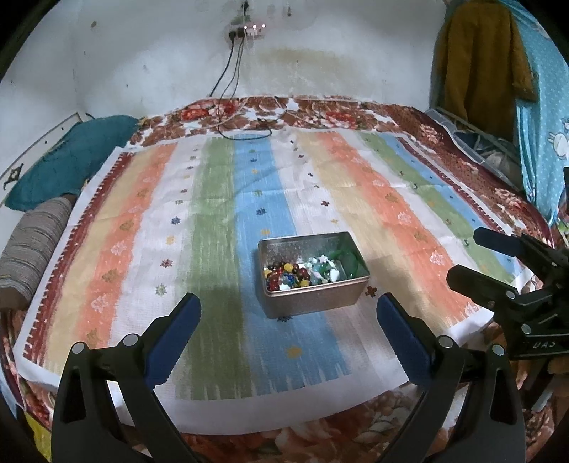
Report the point-to-point distance between the metal tin located at 313,296 and the striped cloth located at 221,199. I need it in cm. A rough figure will do.

32

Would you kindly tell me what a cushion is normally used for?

A cushion is normally used to make sitting or leaning more comfortable.

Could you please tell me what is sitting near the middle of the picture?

It is an open grey box with small colourful items inside.

farther from camera: the striped cloth located at 221,199 or point 326,333?

striped cloth located at 221,199

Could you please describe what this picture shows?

The picture shows black gripper parts in front of a surface covered with a pastel striped cloth, with an open container of small items on it, soft furnishings on the left, and brown and teal fabric hanging on the right.

